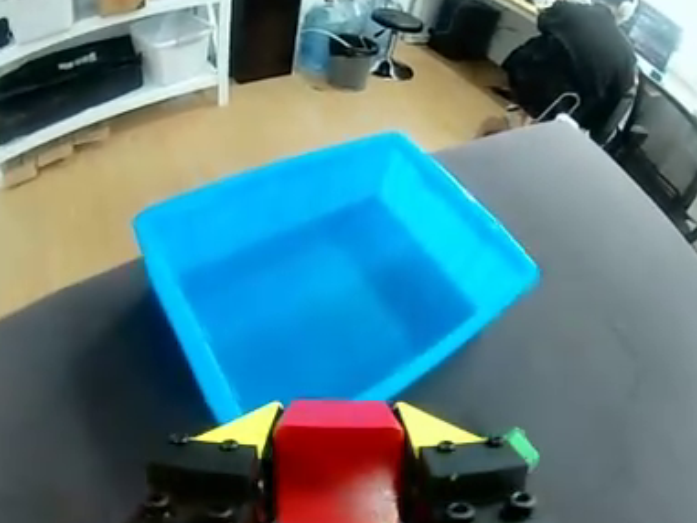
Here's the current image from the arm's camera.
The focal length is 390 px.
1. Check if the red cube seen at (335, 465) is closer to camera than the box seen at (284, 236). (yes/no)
yes
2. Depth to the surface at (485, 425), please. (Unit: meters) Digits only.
0.249
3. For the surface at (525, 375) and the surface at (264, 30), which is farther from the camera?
surface at (264, 30)
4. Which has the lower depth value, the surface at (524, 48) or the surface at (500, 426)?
surface at (500, 426)
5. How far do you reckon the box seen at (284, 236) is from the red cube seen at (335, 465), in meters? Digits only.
0.236
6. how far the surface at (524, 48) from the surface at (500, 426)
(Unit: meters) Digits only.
1.829
